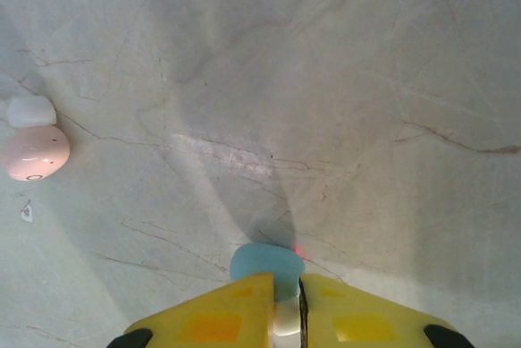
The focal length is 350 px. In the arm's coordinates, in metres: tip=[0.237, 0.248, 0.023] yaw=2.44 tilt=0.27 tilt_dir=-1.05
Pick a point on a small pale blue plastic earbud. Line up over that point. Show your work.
Small pale blue plastic earbud: at (266, 265)
Going straight down, the gripper lands at: (292, 275)
Error right in the picture ≈ -0.008 m
Error up in the picture ≈ 0.001 m
Picture right, in the arm's axes = (cos(yaw), sin(yaw)) = (cos(2.44), sin(2.44)) = (-0.764, 0.645)
Picture up, in the arm's axes = (-sin(yaw), cos(yaw)) = (-0.645, -0.764)
Move = error right × picture right + error up × picture up = -0.008 × (-0.764, 0.645) + 0.001 × (-0.645, -0.764) = (0.005, -0.006) m
Target = tip + move = (0.237, 0.248) + (0.005, -0.006) = (0.242, 0.242) m
Length of the move = √(0.005² + (-0.006)²) = 0.008 m
Lined up to begin with (within 0.02 m)? 0.008 < 0.02, so yes
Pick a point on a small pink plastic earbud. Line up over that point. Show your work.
Small pink plastic earbud: at (34, 150)
Going straight down, the gripper lands at: (292, 275)
Error right in the picture ≈ -0.077 m
Error up in the picture ≈ 0.033 m
Picture right, in the arm's axes = (cos(yaw), sin(yaw)) = (cos(2.44), sin(2.44)) = (-0.764, 0.645)
Picture up, in the arm's axes = (-sin(yaw), cos(yaw)) = (-0.645, -0.764)
Move = error right × picture right + error up × picture up = -0.077 × (-0.764, 0.645) + 0.033 × (-0.645, -0.764) = (0.038, -0.075) m
Target = tip + move = (0.237, 0.248) + (0.038, -0.075) = (0.275, 0.173) m
Length of the move = √(0.038² + (-0.075)²) = 0.084 m
Lined up to begin with (within 0.02 m)? 0.084 ≥ 0.02, so no
